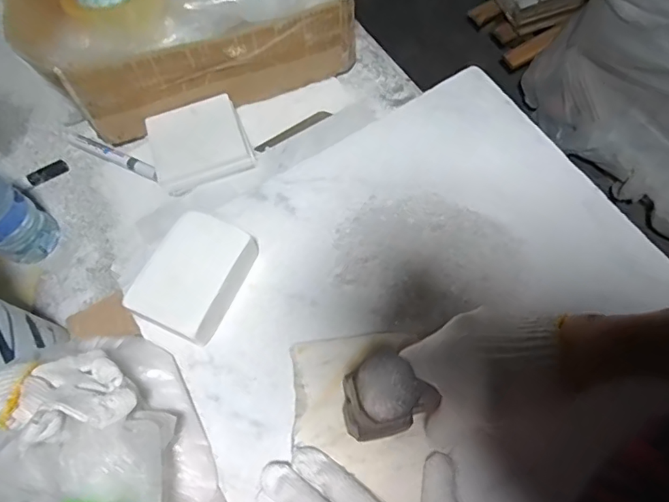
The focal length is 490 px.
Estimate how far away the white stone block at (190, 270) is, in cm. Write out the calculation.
Opposite edges: (222, 220), (161, 328)
Actual size across the line of sight: about 11.5 cm
Size in the image = sqrt((222 - 161)^2 + (328 - 220)^2) = 124 px
Depth = focal length * actual size / size in the image = 490 * 11.5 / 124 = 45.4 cm
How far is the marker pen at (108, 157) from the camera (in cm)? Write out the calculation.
Opposite edges: (69, 135), (156, 175)
Actual size across the line of sight: about 11.2 cm
Size in the image = sqrt((156 - 69)^2 + (175 - 135)^2) = 96 px
Depth = focal length * actual size / size in the image = 490 * 11.2 / 96 = 57.2 cm
